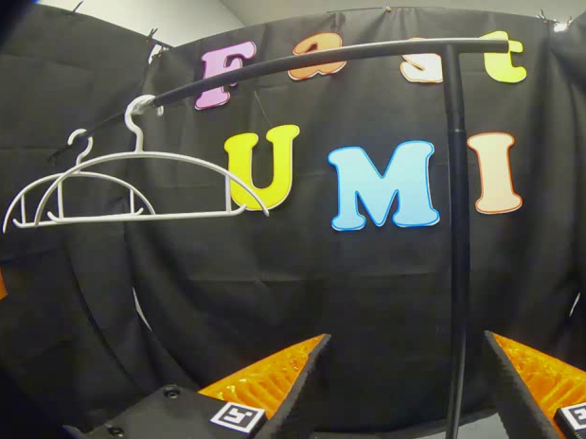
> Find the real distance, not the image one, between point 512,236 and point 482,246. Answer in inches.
Around 5 inches, point to point.
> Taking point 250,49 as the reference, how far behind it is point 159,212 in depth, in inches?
Point 159,212 sits 7 inches further back.
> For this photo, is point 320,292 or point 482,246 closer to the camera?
Pretty sure it's point 482,246.
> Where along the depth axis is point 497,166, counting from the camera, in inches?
Estimated at 33 inches.
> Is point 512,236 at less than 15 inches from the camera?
No
